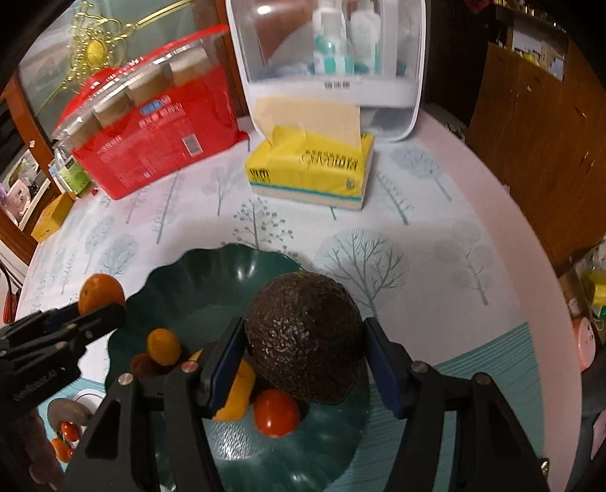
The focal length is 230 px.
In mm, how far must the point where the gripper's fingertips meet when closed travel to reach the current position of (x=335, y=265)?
94

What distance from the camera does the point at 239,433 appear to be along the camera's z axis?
0.137 m

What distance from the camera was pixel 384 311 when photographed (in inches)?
7.31

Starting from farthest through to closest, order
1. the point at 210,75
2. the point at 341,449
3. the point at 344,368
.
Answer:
1. the point at 210,75
2. the point at 341,449
3. the point at 344,368

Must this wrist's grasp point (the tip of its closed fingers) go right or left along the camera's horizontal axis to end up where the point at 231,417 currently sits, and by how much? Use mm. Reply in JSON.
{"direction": "left", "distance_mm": 46}

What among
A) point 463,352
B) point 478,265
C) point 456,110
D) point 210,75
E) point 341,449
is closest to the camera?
point 341,449

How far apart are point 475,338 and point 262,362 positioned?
0.617ft

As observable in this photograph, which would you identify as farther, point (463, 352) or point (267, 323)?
point (463, 352)

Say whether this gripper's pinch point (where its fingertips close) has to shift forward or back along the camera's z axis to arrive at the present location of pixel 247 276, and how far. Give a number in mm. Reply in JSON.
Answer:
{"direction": "forward", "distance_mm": 68}

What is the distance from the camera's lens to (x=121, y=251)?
255mm

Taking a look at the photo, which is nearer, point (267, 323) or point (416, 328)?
point (267, 323)

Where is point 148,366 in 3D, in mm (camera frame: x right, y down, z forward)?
(-132, 90, 149)

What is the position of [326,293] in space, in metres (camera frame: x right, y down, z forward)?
(0.010, 0.014, 0.100)

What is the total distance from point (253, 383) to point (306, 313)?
81mm

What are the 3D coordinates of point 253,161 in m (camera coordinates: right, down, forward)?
(-0.056, -0.110, 0.236)

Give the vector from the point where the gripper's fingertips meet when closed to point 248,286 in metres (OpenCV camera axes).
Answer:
(-0.049, -0.014, 0.067)

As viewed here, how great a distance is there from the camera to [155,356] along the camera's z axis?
151mm

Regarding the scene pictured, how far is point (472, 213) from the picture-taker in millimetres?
231

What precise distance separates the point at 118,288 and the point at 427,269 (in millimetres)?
266

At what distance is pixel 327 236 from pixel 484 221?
0.673 feet

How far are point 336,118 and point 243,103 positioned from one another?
0.929 ft

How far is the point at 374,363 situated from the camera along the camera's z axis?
89 mm

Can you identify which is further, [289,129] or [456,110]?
[456,110]

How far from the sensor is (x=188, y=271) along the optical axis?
0.662 ft

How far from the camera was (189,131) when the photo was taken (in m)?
0.282

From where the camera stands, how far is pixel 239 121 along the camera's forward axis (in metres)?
0.401

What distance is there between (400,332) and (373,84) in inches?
11.23
